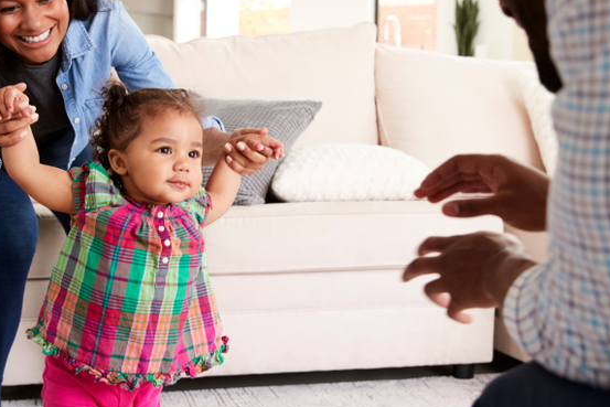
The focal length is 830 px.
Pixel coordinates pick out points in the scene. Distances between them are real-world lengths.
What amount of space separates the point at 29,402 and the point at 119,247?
829 mm

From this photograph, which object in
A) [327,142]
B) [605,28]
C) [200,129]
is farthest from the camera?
[327,142]

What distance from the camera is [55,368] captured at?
1.35 m

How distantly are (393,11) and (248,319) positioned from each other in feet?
22.2

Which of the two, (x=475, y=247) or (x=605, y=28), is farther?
(x=475, y=247)

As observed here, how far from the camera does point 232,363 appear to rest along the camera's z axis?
209 cm

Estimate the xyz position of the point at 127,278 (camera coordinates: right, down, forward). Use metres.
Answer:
(-0.29, 0.12, 1.34)

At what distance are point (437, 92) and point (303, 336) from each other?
3.47 ft

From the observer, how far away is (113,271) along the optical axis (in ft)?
4.41

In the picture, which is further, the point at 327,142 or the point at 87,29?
the point at 327,142

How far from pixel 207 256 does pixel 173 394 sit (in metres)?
0.38

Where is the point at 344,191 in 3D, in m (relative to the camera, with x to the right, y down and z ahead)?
(0.11, -0.03, 2.25)

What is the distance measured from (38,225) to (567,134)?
1.38m

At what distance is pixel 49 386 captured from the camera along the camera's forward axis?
4.44ft

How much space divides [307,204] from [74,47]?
0.78 m

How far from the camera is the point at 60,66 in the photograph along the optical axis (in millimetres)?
1636

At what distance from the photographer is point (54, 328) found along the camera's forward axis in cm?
136

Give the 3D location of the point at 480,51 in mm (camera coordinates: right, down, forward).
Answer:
(1441, -1258, 6934)

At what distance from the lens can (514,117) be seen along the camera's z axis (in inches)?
111

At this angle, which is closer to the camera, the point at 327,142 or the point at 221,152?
the point at 221,152

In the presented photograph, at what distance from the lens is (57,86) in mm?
1645

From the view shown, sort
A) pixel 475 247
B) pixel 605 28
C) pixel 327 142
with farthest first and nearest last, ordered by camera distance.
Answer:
1. pixel 327 142
2. pixel 475 247
3. pixel 605 28

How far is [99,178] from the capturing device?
1.38 meters
